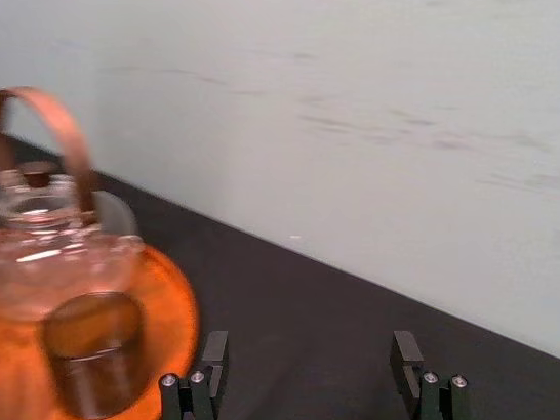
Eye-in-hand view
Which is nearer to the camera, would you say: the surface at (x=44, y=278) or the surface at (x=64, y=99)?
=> surface at (x=44, y=278)
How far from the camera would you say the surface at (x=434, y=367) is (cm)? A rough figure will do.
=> 34
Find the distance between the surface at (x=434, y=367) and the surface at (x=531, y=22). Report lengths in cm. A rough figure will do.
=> 28
